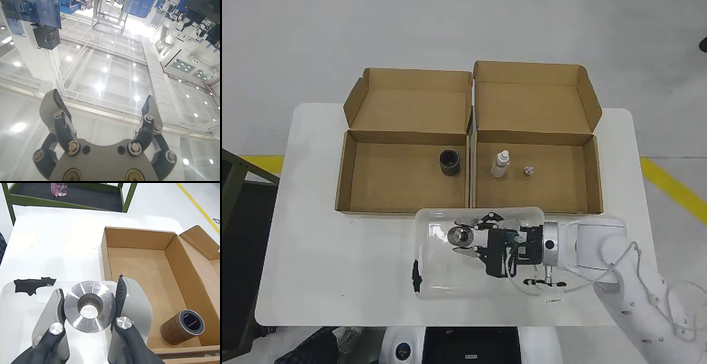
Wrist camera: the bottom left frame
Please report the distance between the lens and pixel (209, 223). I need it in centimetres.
roughly 205.3 centimetres
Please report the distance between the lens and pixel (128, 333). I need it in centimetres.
roughly 8.1 centimetres
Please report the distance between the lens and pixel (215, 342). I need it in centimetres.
roughly 29.9 centimetres
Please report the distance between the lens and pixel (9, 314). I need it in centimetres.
roughly 24.0 centimetres
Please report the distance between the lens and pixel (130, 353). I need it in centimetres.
roughly 7.2 centimetres
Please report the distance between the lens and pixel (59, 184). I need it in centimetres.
roughly 93.0 centimetres
